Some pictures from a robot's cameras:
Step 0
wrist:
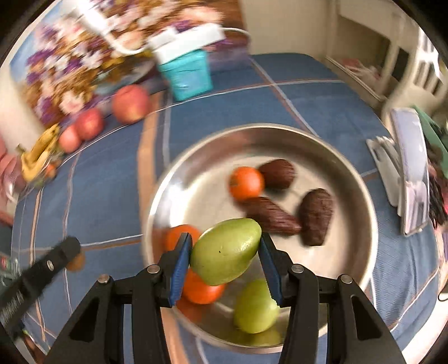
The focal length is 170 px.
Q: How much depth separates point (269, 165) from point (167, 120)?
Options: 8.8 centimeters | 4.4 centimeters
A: 8.8 centimeters
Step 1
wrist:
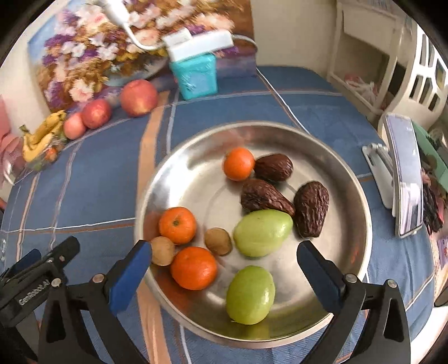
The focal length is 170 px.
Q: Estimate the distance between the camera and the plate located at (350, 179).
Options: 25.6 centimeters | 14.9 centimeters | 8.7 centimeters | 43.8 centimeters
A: 14.9 centimeters
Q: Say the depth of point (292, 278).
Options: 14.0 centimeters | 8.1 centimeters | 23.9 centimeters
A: 14.0 centimeters
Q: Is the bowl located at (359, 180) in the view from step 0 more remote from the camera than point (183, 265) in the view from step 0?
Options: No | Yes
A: Yes
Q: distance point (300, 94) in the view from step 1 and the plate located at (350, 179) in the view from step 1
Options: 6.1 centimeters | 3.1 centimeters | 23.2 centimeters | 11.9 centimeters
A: 23.2 centimeters
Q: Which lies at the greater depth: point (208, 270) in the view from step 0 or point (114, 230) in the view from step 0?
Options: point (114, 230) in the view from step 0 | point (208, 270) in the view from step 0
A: point (114, 230) in the view from step 0
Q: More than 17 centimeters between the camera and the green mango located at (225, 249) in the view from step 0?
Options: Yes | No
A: No
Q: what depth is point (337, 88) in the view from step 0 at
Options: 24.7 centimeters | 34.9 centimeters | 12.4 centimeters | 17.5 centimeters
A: 24.7 centimeters
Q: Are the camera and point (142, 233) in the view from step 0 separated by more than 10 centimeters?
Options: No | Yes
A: Yes
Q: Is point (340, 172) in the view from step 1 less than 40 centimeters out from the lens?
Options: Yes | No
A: Yes
